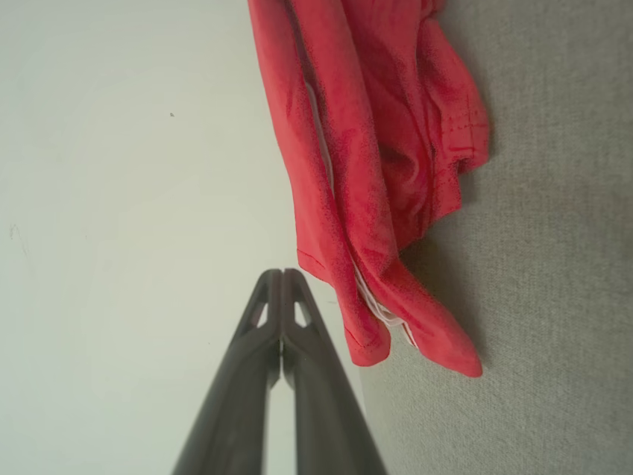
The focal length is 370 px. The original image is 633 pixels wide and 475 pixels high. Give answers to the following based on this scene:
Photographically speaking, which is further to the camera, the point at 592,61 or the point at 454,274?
the point at 454,274

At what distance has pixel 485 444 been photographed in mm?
193

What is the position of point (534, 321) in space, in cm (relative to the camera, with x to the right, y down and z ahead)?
(8.8, 3.4, 15.3)

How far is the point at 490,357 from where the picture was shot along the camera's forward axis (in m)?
0.180

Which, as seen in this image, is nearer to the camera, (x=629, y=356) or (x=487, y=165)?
(x=629, y=356)

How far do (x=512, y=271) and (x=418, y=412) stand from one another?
5.91 inches

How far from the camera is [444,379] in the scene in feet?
0.721

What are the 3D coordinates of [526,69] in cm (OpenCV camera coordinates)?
(7.9, -6.3, 14.1)

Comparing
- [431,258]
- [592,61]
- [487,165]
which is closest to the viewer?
[592,61]

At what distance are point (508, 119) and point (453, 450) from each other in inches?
7.45

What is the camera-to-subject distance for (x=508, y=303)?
16.5 centimetres

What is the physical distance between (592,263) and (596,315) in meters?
0.018

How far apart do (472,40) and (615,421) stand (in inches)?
6.05

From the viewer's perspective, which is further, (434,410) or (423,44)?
(434,410)

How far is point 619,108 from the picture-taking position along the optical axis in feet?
0.377

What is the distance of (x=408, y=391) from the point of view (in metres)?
0.273

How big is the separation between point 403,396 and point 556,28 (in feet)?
0.825

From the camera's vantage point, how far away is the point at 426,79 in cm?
15.9

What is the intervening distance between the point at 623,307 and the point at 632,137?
0.174ft

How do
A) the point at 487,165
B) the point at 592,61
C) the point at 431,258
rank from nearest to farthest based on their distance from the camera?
1. the point at 592,61
2. the point at 487,165
3. the point at 431,258

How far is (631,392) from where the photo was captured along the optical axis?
4.74 inches

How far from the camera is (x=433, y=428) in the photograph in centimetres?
24.4

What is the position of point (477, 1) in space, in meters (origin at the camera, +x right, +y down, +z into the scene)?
(0.065, -0.096, 0.152)
